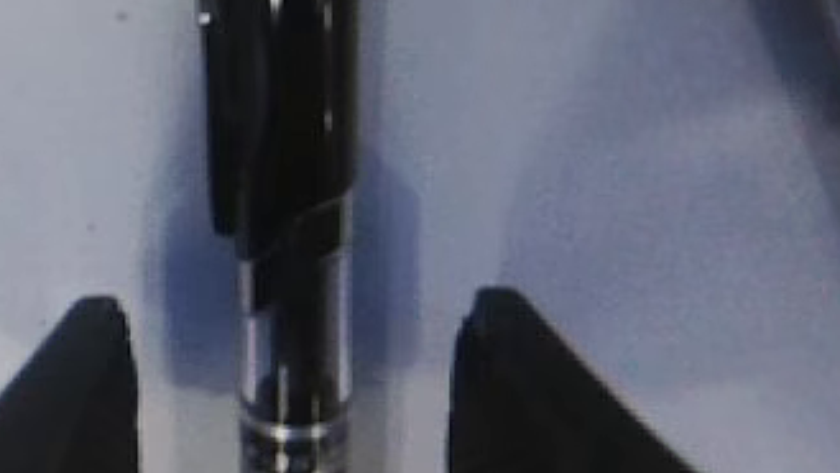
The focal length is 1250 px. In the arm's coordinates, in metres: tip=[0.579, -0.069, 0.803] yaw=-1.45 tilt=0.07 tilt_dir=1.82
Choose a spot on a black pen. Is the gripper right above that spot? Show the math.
Black pen: at (289, 116)
Spot straight below the gripper: (283, 330)
Error right in the image ≈ 0.000 m
Error up in the image ≈ 0.022 m
Image right, in the arm's axes = (cos(yaw), sin(yaw)) = (cos(-1.45), sin(-1.45)) = (0.121, -0.993)
Image up, in the arm's axes = (-sin(yaw), cos(yaw)) = (0.993, 0.121)
Move = error right × image right + error up × image up = 0.000 × (0.121, -0.993) + 0.022 × (0.993, 0.121) = (0.022, 0.003) m
New position = tip + move = (0.579, -0.069) + (0.022, 0.003) = (0.601, -0.066) m
Length of the move = √(0.022² + 0.003²) = 0.022 m
Lined up (within 0.02 m)? 0.022 ≥ 0.02, so no
